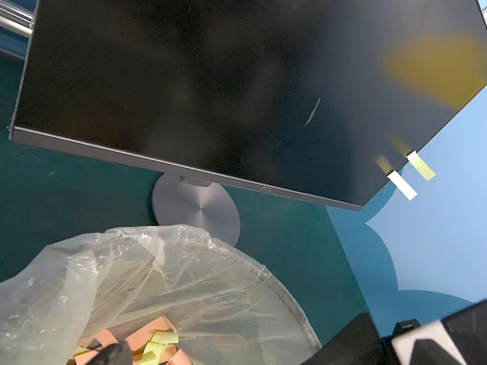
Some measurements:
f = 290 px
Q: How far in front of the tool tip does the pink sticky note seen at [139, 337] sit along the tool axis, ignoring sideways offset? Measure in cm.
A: Approximately 12.3cm
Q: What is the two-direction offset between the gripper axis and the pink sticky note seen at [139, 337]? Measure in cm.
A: Left: 12.8cm, then down: 16.3cm
